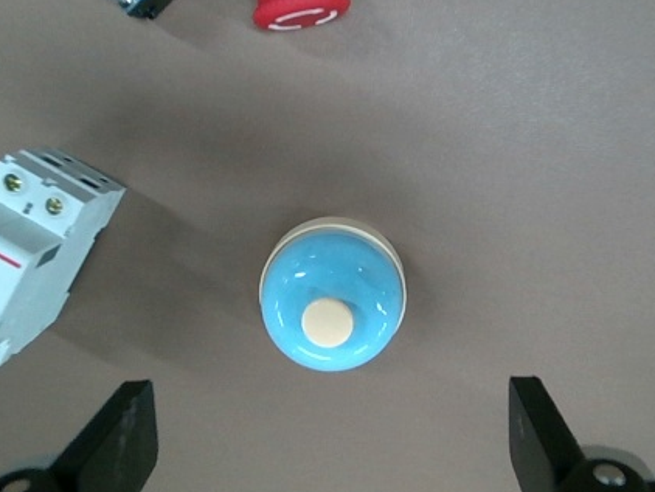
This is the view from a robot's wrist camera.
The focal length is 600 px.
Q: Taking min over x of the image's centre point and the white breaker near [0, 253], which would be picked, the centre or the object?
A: The object.
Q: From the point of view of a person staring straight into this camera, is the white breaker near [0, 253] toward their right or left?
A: Right.
